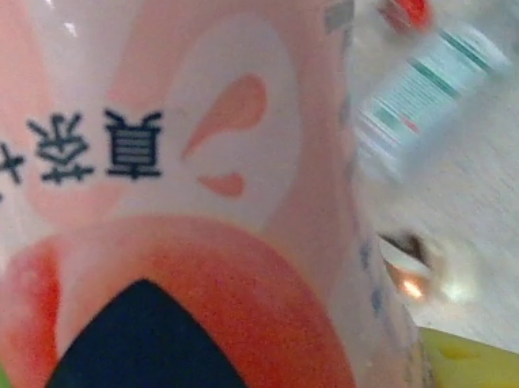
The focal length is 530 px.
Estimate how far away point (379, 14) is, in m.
0.36
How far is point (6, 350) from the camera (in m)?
0.06
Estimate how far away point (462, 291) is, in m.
0.27
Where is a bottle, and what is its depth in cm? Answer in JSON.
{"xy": [412, 109], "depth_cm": 27.5}
